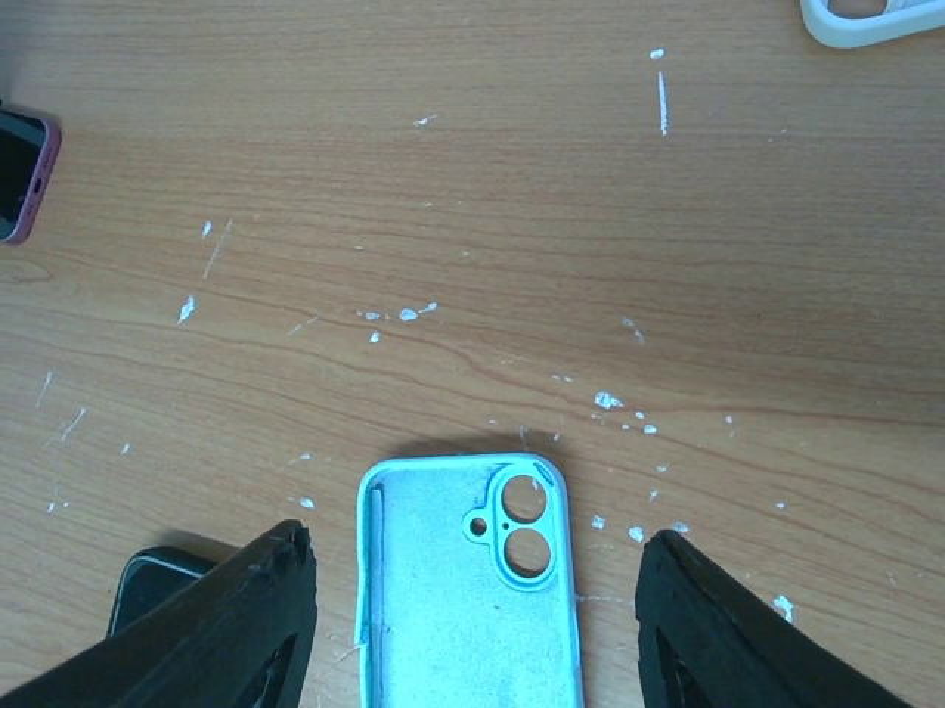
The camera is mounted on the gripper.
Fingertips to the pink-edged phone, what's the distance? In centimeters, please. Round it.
35 centimeters
